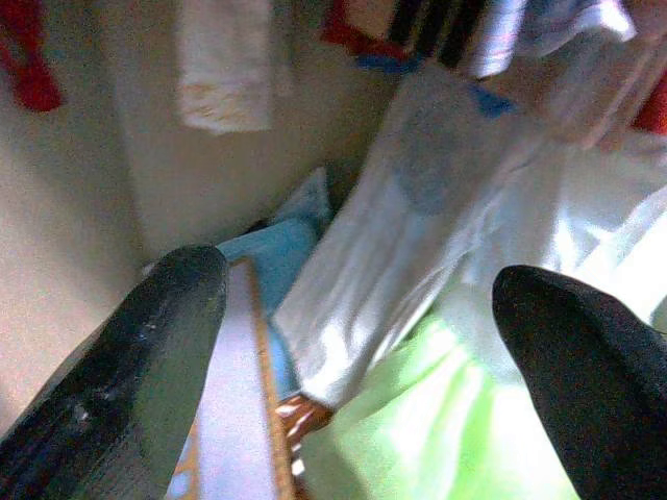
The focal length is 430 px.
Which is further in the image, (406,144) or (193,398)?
(406,144)

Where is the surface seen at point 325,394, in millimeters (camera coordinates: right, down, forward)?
(-12, 172, 508)

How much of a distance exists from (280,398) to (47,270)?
29.2cm

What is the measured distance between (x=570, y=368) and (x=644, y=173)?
0.262 meters

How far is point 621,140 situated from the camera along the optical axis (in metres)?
0.218

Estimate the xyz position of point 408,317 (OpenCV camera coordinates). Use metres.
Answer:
(0.074, 0.069, 0.436)

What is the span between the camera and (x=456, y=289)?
0.405m

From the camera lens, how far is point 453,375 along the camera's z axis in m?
0.387

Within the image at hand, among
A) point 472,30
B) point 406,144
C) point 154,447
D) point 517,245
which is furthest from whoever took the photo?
point 406,144

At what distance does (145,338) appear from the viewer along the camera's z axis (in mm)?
62

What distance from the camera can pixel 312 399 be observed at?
519mm

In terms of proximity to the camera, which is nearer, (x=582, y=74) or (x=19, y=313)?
(x=582, y=74)

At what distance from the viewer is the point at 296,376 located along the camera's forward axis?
1.753 feet

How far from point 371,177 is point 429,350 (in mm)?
225

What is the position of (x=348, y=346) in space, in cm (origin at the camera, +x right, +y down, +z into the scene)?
(1.5, 11.4, 50.3)

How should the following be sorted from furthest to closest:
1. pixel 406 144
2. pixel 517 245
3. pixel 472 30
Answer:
pixel 406 144, pixel 517 245, pixel 472 30

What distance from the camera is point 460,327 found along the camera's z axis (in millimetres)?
400

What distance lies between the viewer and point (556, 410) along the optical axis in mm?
79

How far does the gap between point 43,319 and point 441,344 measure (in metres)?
0.393

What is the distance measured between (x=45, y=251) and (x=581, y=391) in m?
0.483

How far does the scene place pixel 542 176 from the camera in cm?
32.0

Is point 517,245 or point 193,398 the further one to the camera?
point 517,245

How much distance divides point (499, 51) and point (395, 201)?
306 millimetres
